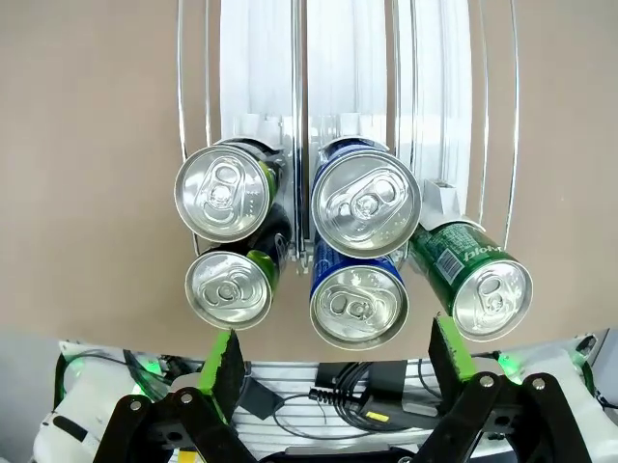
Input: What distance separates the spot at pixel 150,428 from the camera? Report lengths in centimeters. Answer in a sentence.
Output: The spot at pixel 150,428 is at a depth of 9.0 cm.
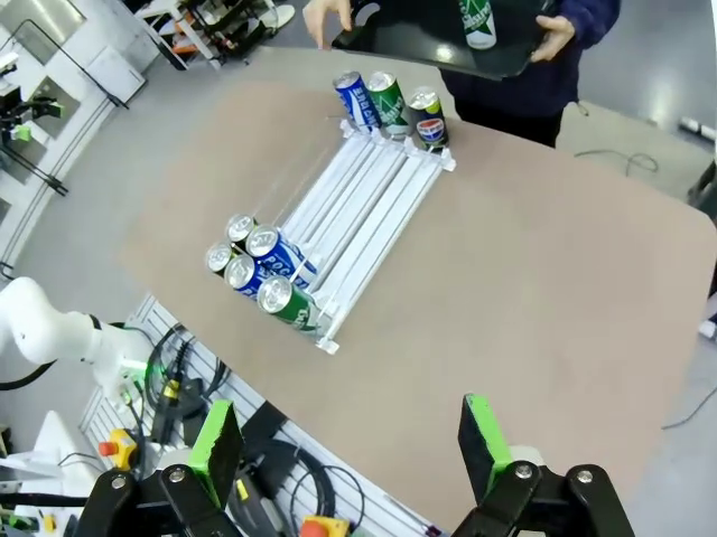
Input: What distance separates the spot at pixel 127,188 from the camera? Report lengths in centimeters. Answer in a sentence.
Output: The spot at pixel 127,188 is at a depth of 262.6 cm.
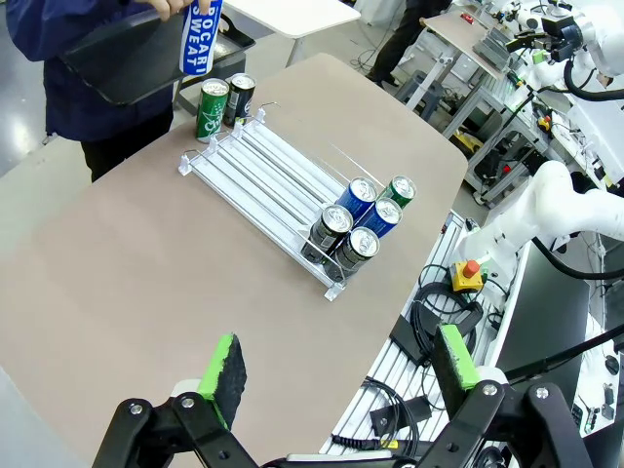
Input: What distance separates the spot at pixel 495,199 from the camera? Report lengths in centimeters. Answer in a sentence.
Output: The spot at pixel 495,199 is at a depth of 243.7 cm.
